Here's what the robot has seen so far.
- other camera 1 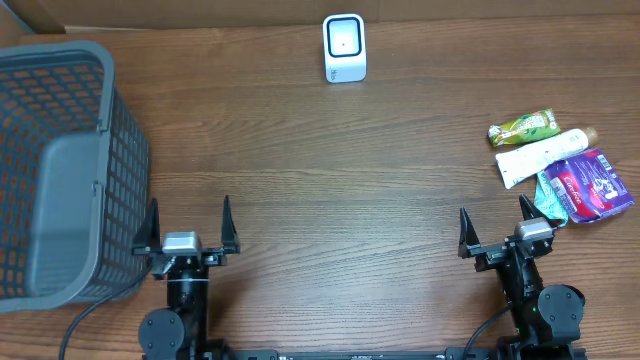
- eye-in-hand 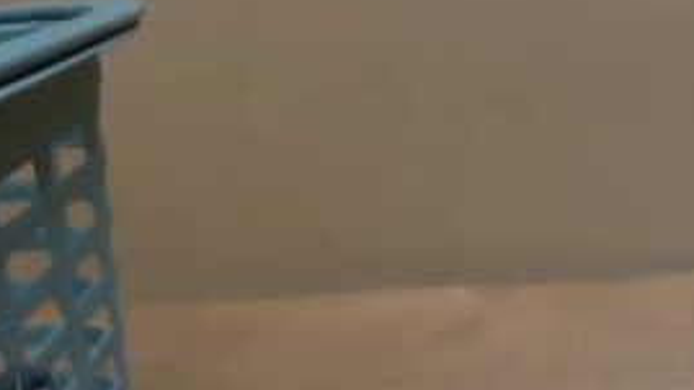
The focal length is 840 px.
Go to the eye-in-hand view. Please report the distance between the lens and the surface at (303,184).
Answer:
69.4 cm
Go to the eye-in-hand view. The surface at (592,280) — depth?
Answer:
64.7 cm
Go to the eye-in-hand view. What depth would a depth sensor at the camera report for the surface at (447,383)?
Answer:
55.4 cm
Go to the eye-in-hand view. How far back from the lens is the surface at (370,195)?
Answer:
68.3 cm
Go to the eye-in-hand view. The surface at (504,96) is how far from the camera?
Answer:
63.0 cm
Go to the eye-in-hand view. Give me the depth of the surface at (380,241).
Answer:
69.5 cm
